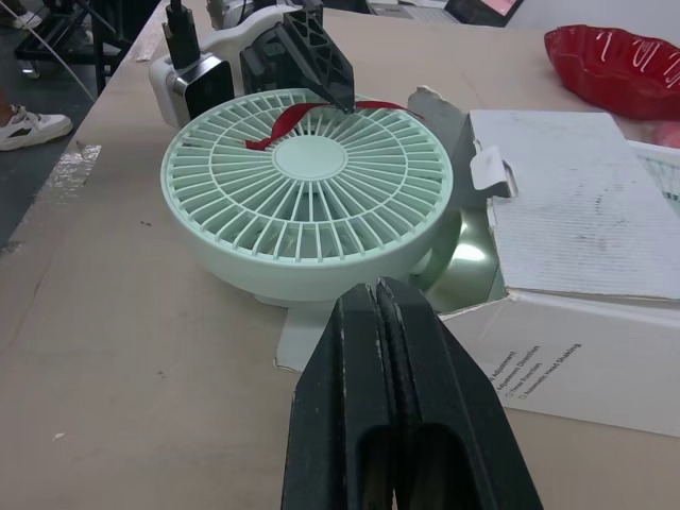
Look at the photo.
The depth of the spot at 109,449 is 17 cm.
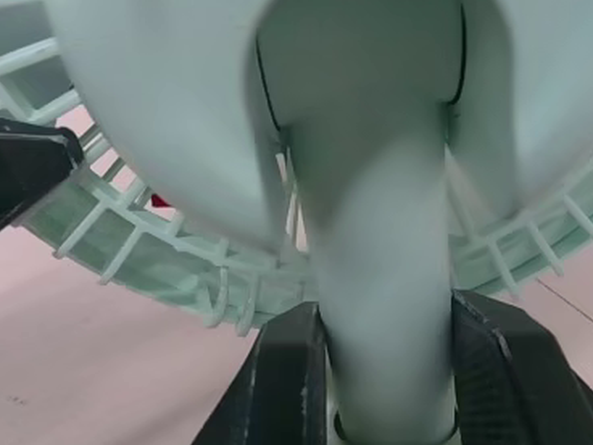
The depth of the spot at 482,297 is 8 cm.
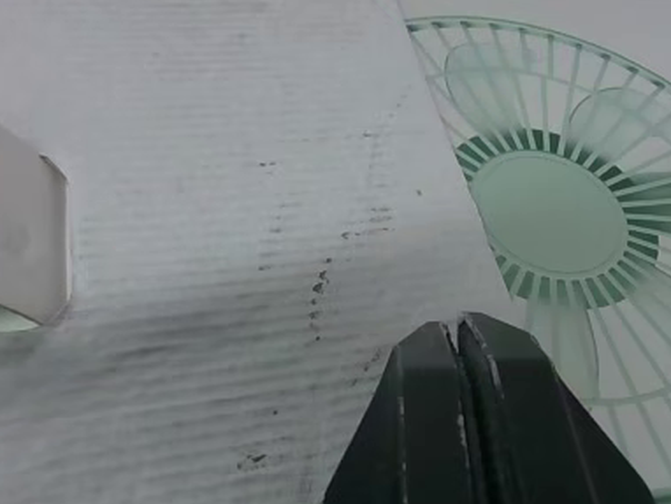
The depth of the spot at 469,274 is 11 cm.
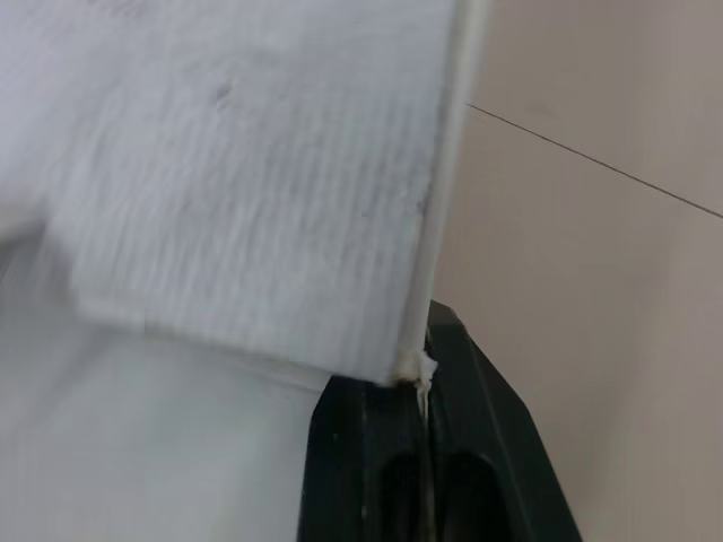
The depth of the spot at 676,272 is 15 cm.
